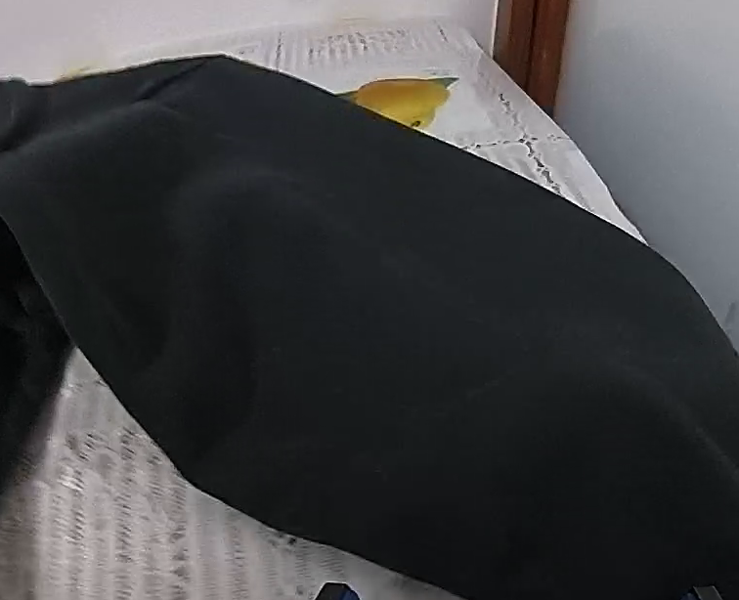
Judge whether the sleeve near (410,364) lies more than 30cm away from the camera.
A) Yes B) No
B) No
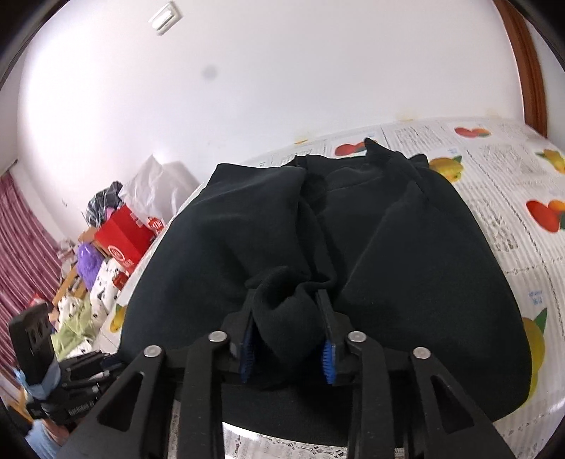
Judge whether the dark garment near (353,247) lies more than 10cm away from the camera.
A) No B) Yes
B) Yes
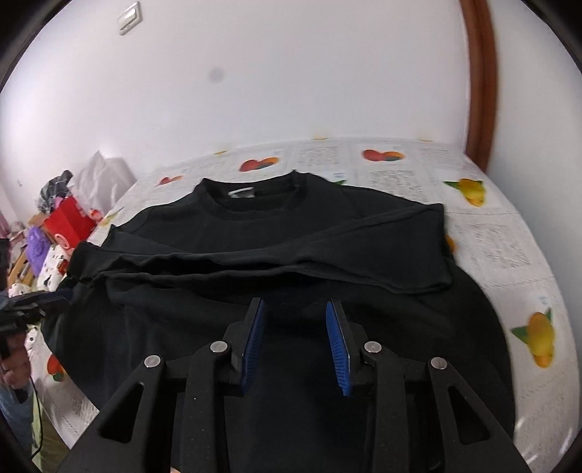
Judge whether the spot at pixel (328,221) lies more than 20cm away from the camera.
A) No B) Yes
B) Yes
